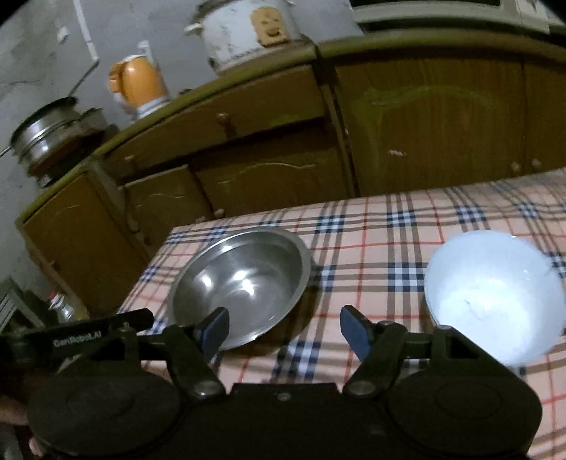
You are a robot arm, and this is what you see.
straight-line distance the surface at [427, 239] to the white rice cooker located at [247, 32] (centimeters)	59
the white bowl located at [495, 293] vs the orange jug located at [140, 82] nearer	white bowl
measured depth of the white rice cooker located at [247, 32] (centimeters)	46
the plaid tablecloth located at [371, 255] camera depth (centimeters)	30
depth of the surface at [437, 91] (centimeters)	33
